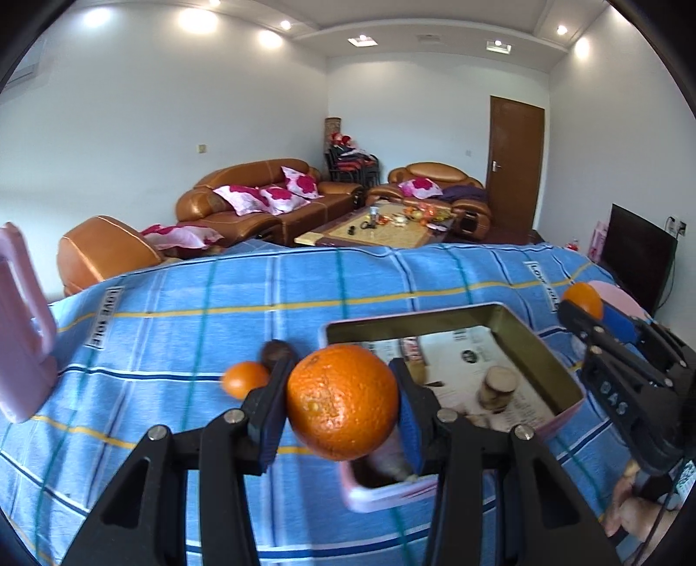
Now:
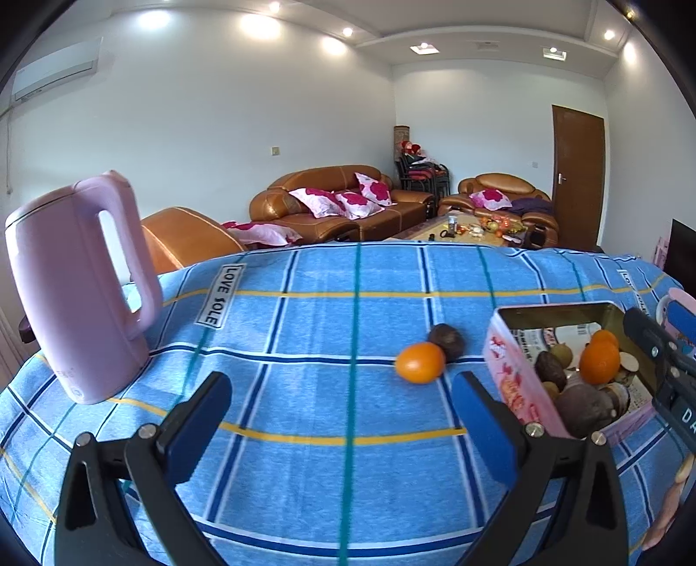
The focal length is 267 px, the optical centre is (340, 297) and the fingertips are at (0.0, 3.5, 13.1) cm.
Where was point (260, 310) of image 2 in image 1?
[129, 330]
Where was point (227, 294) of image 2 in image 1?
[108, 316]
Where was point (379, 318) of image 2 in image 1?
[223, 334]
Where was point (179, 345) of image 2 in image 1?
[74, 366]
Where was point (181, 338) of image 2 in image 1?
[76, 360]
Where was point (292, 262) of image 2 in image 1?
[158, 282]
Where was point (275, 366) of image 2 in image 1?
[136, 383]
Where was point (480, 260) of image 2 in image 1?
[336, 266]
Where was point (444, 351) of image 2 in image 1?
[268, 369]
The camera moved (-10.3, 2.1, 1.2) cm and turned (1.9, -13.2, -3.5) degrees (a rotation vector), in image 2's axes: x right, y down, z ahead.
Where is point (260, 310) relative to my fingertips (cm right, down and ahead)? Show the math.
In image 1: (129, 330)
Lens distortion: too large to triangulate
Depth by eye ≈ 27.3 cm
Right of the camera ≈ -8.5 cm
Down from the camera ≈ 1.3 cm
Offset = (right, down, depth) - fingertips = (-8.5, 1.3, 27.3) - (0.0, 3.5, 13.1) = (-8.5, -2.2, 14.2) cm
Between the fingers? no
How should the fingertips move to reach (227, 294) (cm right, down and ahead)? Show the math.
In image 1: (108, 316)
Lens distortion: too large to triangulate
Depth by eye ≈ 29.1 cm
Right of the camera ≈ -13.1 cm
Down from the camera ≈ -0.4 cm
Offset = (right, down, depth) - fingertips = (-13.1, -0.4, 29.1) - (0.0, 3.5, 13.1) = (-13.1, -3.9, 16.0) cm
Between the fingers? no
